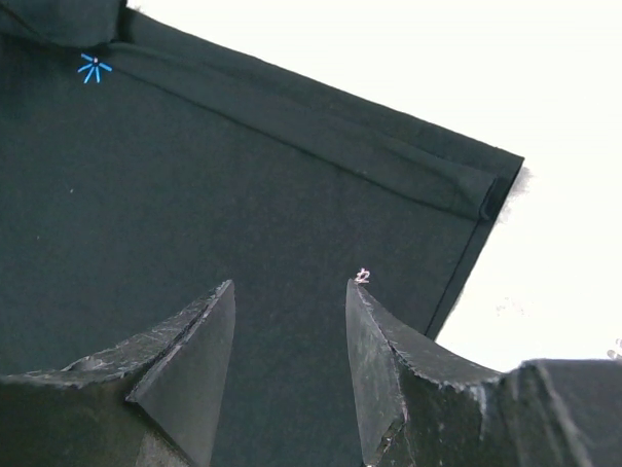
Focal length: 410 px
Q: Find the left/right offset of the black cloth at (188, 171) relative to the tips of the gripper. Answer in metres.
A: Looks like 0.110 m left.
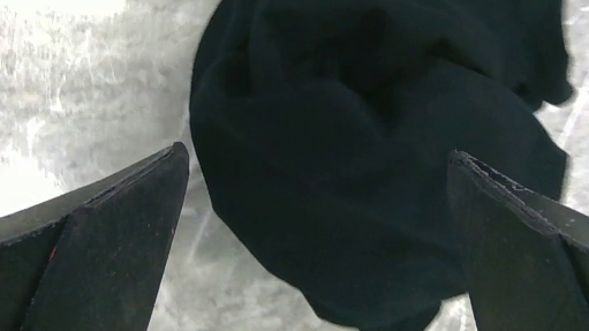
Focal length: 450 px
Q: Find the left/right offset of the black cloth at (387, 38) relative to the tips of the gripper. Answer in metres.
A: Looks like 0.028 m right.
